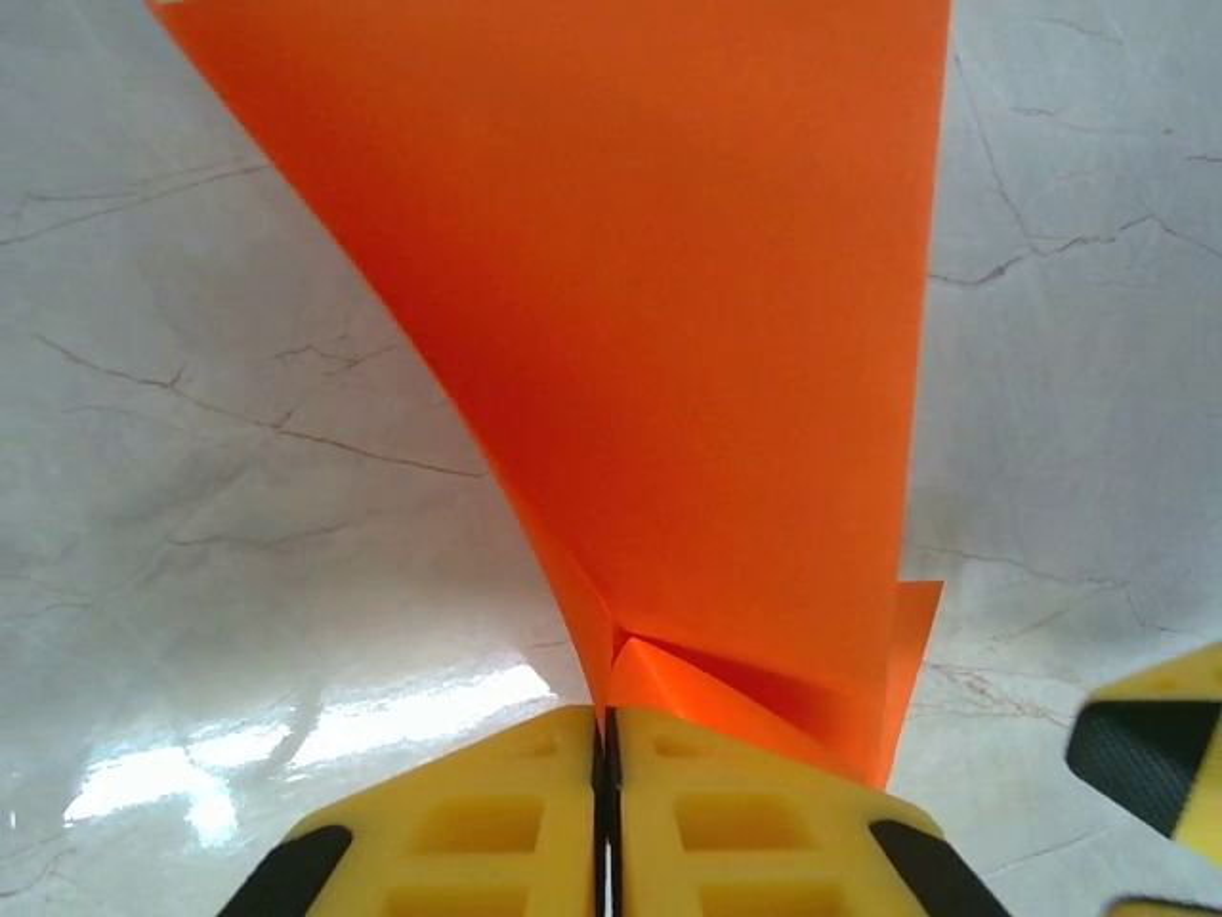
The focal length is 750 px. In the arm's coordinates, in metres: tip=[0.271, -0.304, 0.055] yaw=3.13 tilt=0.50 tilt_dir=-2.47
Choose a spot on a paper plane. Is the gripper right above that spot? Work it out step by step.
Paper plane: at (688, 344)
Going straight down, the gripper lands at: (518, 639)
Error right in the image ≈ 0.029 m
Error up in the image ≈ 0.049 m
Image right, in the arm's axes = (cos(yaw), sin(yaw)) = (cos(3.13), sin(3.13)) = (-1.000, 0.012)
Image up, in the arm's axes = (-sin(yaw), cos(yaw)) = (-0.012, -1.000)
Move = error right × image right + error up × image up = 0.029 × (-1.000, 0.012) + 0.049 × (-0.012, -1.000) = (-0.030, -0.049) m
New position = tip + move = (0.271, -0.304) + (-0.030, -0.049) = (0.241, -0.353) m
Length of the move = √((-0.030)² + (-0.049)²) = 0.057 m
Lined up (within 0.02 m)? 0.057 ≥ 0.02, so no
